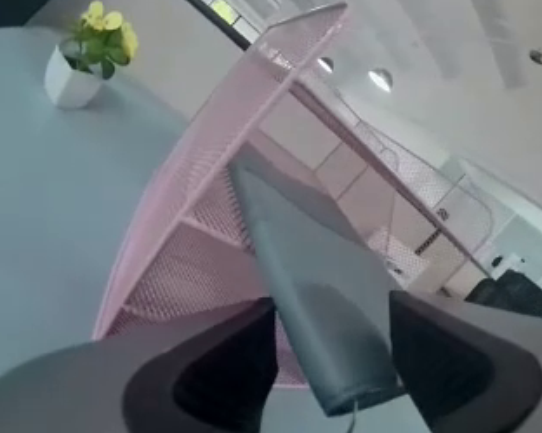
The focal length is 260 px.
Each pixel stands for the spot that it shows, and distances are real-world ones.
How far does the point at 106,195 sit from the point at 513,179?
4.018 m

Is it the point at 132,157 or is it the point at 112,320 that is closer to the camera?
the point at 112,320

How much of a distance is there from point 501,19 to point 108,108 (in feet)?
12.460

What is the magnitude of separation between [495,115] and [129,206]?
4.440m

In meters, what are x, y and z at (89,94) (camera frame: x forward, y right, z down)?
(0.350, -0.287, -0.169)

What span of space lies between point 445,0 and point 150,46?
375.4cm

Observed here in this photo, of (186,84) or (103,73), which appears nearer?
(103,73)

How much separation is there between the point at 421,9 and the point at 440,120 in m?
1.857

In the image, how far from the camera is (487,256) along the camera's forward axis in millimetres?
3756

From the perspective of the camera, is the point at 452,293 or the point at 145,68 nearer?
the point at 145,68

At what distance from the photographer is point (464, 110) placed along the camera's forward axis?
319.4 cm

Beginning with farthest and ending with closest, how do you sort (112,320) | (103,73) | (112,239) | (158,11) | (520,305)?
(520,305) → (158,11) → (103,73) → (112,239) → (112,320)

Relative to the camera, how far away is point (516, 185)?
2.474m

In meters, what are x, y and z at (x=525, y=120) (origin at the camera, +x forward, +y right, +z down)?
(2.379, 3.467, -1.180)

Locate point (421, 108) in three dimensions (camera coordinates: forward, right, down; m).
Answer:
(3.857, 2.634, -1.864)

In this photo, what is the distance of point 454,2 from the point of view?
6.760ft

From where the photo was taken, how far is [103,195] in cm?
30.5

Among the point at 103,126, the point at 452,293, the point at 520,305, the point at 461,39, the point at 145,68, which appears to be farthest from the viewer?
the point at 461,39

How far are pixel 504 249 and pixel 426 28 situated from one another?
13.085 feet

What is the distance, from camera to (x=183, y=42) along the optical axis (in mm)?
549

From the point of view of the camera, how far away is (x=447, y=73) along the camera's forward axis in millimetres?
3297

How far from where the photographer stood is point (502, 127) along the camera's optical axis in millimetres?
2669

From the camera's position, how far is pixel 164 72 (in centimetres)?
58.9
